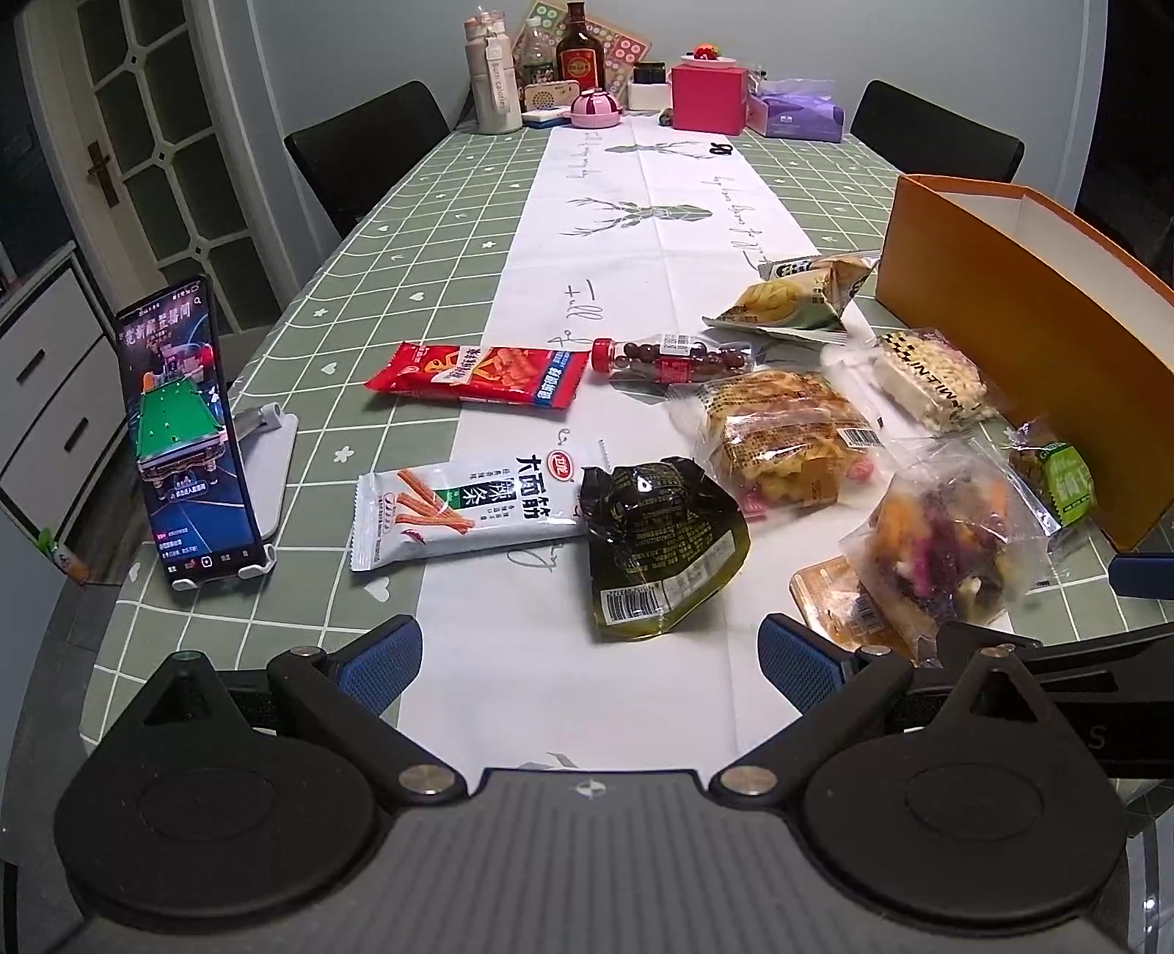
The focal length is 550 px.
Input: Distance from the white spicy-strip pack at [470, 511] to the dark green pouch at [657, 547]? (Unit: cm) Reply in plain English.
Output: In the real scene, the dark green pouch at [657, 547] and the white spicy-strip pack at [470, 511] are separated by 9.4 cm, point to point.
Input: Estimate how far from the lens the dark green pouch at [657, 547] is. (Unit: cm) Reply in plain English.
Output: The range from the camera to the dark green pouch at [657, 547] is 24.3 cm.
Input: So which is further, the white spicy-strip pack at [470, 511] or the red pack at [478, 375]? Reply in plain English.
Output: When the white spicy-strip pack at [470, 511] and the red pack at [478, 375] are compared by camera distance, the farther is the red pack.
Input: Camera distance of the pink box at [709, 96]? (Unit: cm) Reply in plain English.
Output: From the viewpoint of this photo, the pink box at [709, 96] is 71.5 cm away.
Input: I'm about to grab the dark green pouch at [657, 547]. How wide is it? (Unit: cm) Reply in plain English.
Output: To fit around the dark green pouch at [657, 547], the fingers should spread 6.8 cm.
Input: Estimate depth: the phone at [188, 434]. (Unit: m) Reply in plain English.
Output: Relative to the camera, the phone at [188, 434] sits at a depth of 0.231 m.
